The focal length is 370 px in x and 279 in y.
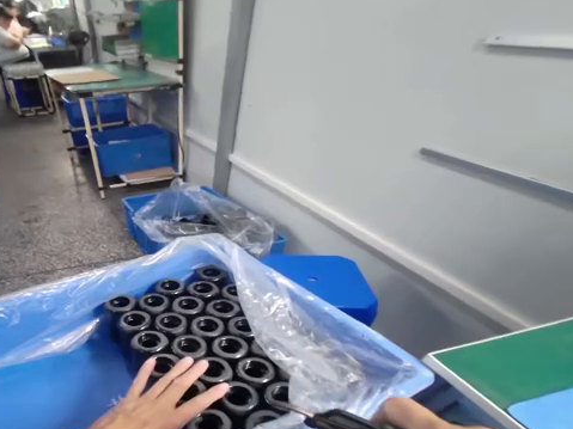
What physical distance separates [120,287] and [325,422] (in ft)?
1.286

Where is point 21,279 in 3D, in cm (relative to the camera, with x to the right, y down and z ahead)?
(-131.5, 38.4, 158.4)

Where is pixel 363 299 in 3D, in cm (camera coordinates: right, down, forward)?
(21.3, 31.4, 112.9)

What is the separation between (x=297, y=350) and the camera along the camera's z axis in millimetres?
489

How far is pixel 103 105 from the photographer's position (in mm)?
2981

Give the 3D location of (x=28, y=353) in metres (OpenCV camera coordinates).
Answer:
(-0.386, 0.274, 0.451)

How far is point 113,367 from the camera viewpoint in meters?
0.489

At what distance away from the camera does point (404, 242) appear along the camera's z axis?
1.375 m

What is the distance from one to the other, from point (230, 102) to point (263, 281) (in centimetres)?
176.7

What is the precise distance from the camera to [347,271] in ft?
4.024

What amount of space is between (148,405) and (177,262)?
31.4 centimetres

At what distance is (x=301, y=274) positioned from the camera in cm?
120.4

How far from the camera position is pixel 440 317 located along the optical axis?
138.0 cm

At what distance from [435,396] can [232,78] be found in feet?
6.397

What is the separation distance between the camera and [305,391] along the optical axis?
0.401 meters

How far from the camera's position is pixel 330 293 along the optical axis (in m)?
1.151
